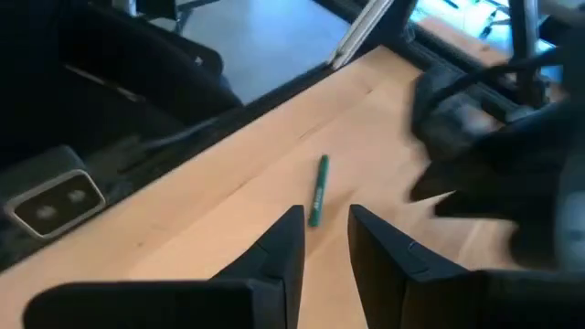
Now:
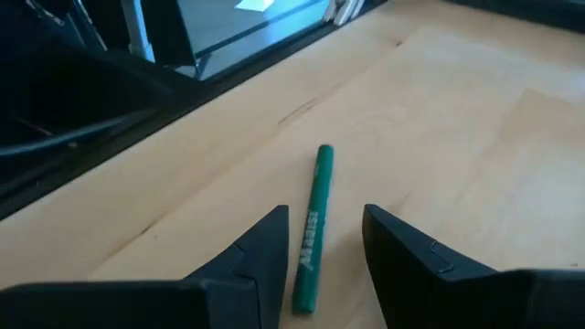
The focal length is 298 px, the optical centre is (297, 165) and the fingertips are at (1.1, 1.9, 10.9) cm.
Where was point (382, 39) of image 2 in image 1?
[360, 86]
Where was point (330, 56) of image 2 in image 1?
[328, 95]
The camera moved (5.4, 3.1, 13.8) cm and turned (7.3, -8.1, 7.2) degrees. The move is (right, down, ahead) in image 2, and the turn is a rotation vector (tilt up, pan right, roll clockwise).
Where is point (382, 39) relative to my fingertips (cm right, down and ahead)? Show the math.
Same point in image 1: (360, 86)
Lens distortion: small
Without the rotation = (360, 86) rotated by (-7.3, 8.1, -7.2) degrees = (395, 113)
Shift in y = 113 - 39 = 74 px
Pixels from centre = 113 - 165 = -52 px
Depth = (focal length × move down - pixels from centre × move ahead) / shift = (298 × 3.1 - (-52) × 13.8) / 74 = (923.8 - (-717.6)) / 74 = 1641.4 / 74 = 22.2 cm
Right of the camera = (x - centre x) × depth / focal length = (382 - 297) × 22.2 / 298 = 6.3 cm
Down from the camera = (y - centre y) × depth / focal length = (39 - 165) × 22.2 / 298 = -9.4 cm
Offset = (right, down, depth) - fingertips = (6.3, -9.4, 22.2) - (1.1, 1.9, 10.9) = (5.2, -11.3, 11.3) cm
Would closing now pinch that exact spot? no
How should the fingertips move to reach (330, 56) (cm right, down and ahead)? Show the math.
Same point in image 1: (328, 95)
Lens distortion: small
Without the rotation = (328, 95) rotated by (-7.3, 8.1, -7.2) degrees = (363, 127)
Shift in y = 127 - 56 = 71 px
Pixels from centre = 127 - 165 = -38 px
Depth = (focal length × move down - pixels from centre × move ahead) / shift = (298 × 3.1 - (-38) × 13.8) / 71 = (923.8 - (-524.4)) / 71 = 1448.2 / 71 = 20.4 cm
Right of the camera = (x - centre x) × depth / focal length = (330 - 297) × 20.4 / 298 = 2.3 cm
Down from the camera = (y - centre y) × depth / focal length = (56 - 165) × 20.4 / 298 = -7.5 cm
Offset = (right, down, depth) - fingertips = (2.3, -7.5, 20.4) - (1.1, 1.9, 10.9) = (1.2, -9.4, 9.5) cm
Would closing now pinch that exact spot? no
